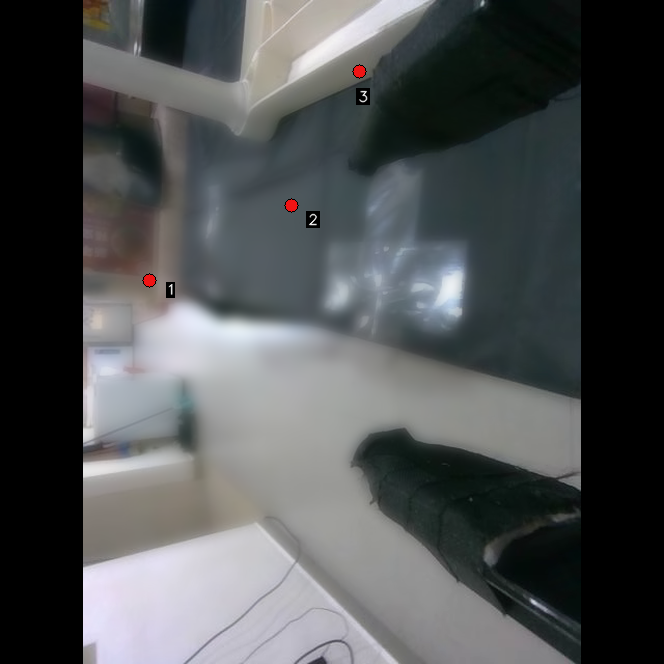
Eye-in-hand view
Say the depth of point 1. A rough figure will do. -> I'd estimate 112 centimetres.
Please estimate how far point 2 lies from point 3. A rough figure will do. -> Around 15 centimetres, point to point.
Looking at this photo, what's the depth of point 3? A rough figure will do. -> 31 centimetres from the camera.
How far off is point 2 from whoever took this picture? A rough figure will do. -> 42 centimetres or so.
